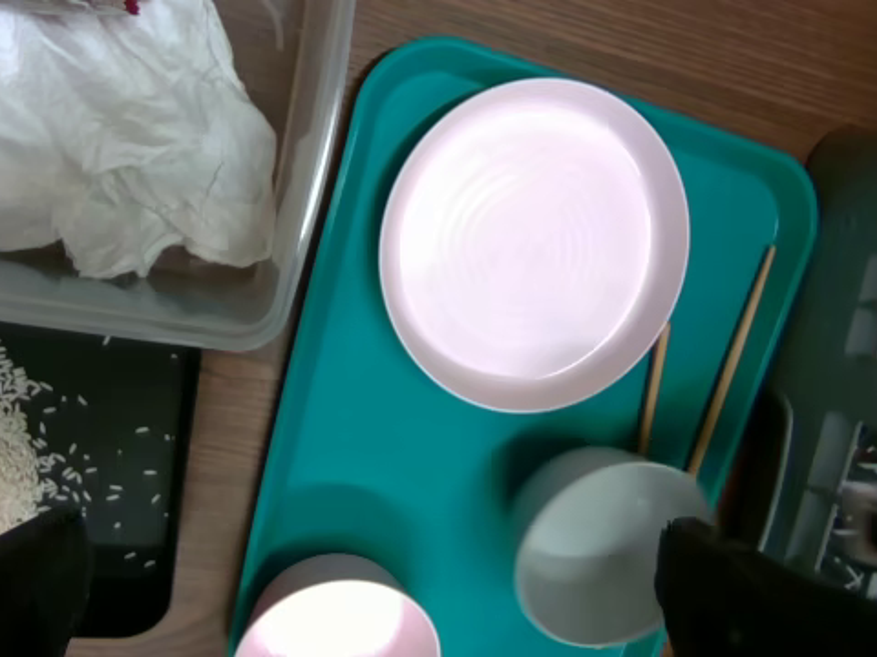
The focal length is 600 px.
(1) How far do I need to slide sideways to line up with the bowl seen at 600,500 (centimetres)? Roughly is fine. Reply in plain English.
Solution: The TCP must translate sideways to align with the bowl seen at 600,500, by 13 centimetres to the right.
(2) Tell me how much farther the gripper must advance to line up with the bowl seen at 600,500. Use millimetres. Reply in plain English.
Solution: Projected onto the approach axis, the distance from the fingertips to the bowl seen at 600,500 comes to 204 millimetres.
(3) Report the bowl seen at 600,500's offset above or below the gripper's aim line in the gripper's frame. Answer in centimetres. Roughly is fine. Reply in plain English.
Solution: In the gripper's frame, the vertical correction needed to align with the bowl seen at 600,500 is 18 centimetres down.
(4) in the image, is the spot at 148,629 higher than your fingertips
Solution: No.
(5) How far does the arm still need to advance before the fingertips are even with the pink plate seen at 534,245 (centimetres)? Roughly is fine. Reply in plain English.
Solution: The forward offset of the pink plate seen at 534,245 from the gripper's fingertips along the tool axis is 26 centimetres.
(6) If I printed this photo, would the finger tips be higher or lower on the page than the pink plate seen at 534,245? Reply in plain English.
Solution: The finger tips are lower in the photo.
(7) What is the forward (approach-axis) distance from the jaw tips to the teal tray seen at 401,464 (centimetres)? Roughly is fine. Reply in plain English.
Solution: The approach-axis offset between the TCP and the teal tray seen at 401,464 is 22 centimetres.
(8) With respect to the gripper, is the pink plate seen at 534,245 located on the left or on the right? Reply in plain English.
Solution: Relative to the end effector, the pink plate seen at 534,245 falls on the right.
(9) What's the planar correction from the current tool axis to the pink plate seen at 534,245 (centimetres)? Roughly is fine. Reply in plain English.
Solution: The alignment correction needed for the pink plate seen at 534,245 in the gripper's own frame is 9 centimetres to the right and 4 centimetres down.
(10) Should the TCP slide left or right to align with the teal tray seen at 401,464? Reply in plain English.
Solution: To reach the teal tray seen at 401,464, the hand has to go right.
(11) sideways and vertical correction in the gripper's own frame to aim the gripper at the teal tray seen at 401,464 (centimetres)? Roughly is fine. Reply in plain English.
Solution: To center the teal tray seen at 401,464 on the tool axis, the gripper moves 2 centimetres to the right and 16 centimetres down.
